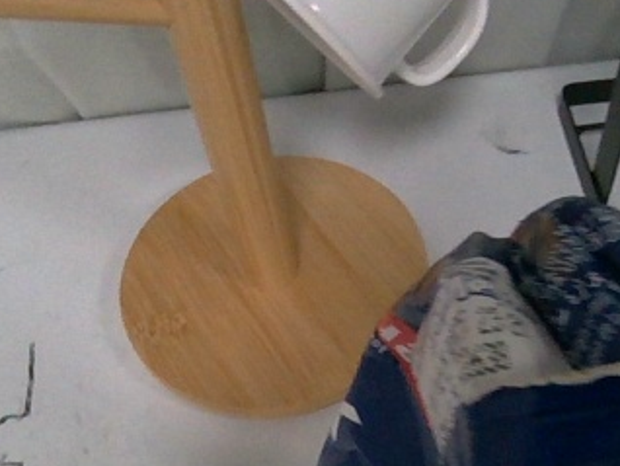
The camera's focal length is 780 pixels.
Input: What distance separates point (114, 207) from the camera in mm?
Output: 365
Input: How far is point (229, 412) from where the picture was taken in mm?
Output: 285
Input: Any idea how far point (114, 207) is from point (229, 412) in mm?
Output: 126
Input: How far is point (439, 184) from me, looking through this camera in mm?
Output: 353
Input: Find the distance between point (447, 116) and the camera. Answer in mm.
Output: 378
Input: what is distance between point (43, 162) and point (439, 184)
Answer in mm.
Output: 189
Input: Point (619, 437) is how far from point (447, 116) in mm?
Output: 328
